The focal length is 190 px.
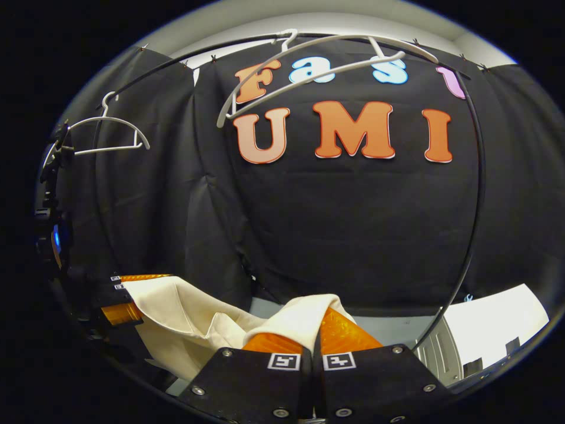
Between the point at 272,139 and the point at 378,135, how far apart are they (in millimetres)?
533

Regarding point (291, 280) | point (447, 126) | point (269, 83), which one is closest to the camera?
point (447, 126)

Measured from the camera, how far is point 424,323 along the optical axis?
0.70m

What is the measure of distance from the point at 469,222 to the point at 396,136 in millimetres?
681

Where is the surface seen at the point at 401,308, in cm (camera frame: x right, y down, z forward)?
(73.0, 70.2, 87.0)

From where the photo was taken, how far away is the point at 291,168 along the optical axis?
0.91 meters

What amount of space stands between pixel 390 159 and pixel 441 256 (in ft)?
2.22

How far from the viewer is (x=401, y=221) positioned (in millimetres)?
785

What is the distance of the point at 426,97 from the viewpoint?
0.57m

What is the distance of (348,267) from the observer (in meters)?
0.92

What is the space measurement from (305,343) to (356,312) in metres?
1.14

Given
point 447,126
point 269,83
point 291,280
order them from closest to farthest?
1. point 447,126
2. point 269,83
3. point 291,280

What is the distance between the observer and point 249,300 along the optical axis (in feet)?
3.90

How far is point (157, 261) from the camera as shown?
908 mm

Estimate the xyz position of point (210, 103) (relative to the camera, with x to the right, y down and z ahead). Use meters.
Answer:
(-0.484, -0.773, 0.952)

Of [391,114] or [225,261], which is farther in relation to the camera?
[225,261]

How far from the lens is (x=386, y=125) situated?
0.71 metres

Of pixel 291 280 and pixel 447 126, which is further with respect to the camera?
pixel 291 280

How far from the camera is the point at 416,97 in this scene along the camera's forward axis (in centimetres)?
59.6

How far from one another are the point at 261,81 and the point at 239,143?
0.45m

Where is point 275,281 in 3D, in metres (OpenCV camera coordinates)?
(-0.053, 0.496, 1.122)

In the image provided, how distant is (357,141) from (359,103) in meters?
0.23
